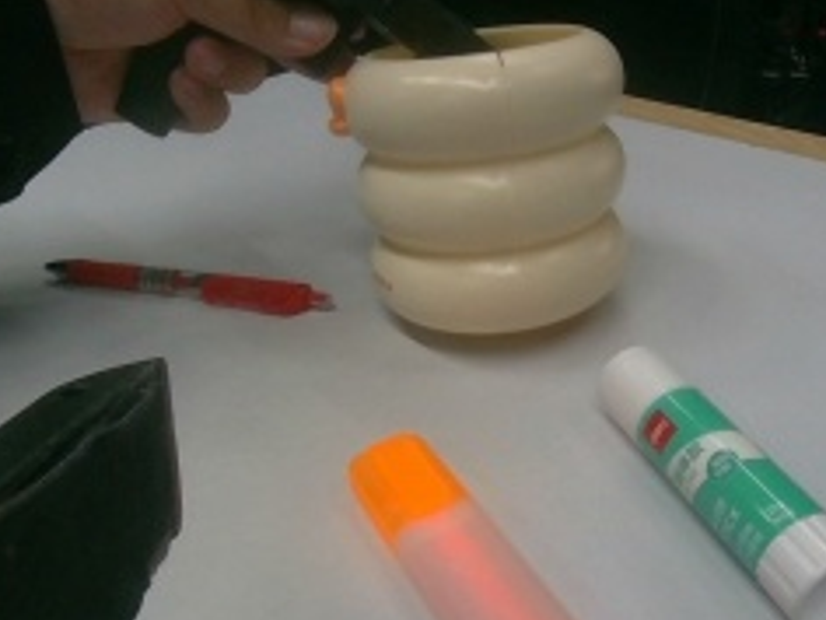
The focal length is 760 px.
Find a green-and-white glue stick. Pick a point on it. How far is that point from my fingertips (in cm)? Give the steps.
Where the fingertips would meet: at (528, 391), depth: about 11.2 cm
Green-and-white glue stick: at (733, 485), depth: about 20.0 cm
Forward = object depth - fingertip depth = 20.0 - 11.2 = 8.8 cm
Right of the fingertips: about 6.1 cm
Down from the fingertips: about 3.0 cm
Total distance = sqrt(forward^2 + right^2 + down^2) = sqrt(8.8^2 + 6.1^2 + 3.0^2) = 11.1 cm
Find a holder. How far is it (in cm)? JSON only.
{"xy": [488, 180], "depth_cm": 25.2}
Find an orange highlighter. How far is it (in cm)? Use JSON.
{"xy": [498, 600], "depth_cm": 18.2}
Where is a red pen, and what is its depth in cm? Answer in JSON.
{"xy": [190, 288], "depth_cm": 33.9}
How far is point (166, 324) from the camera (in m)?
0.327
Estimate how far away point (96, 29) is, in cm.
25.9
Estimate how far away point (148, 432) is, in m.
0.079
